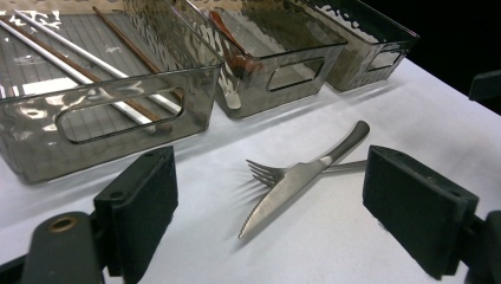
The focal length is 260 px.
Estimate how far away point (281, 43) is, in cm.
38.9
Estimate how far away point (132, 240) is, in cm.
6.6
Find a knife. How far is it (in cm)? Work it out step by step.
Pixel: (299, 175)
Edges: (292, 167), (306, 184)
Size in the image = √((306 - 292)² + (184 - 167)²) = 22 px
Real size ≈ 2.0 cm
Depth = focal length × real size / size in the image = 260 × 2.0 / 22 = 23.6 cm
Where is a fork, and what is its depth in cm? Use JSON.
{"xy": [268, 174], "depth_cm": 23.6}
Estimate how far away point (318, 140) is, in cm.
28.9
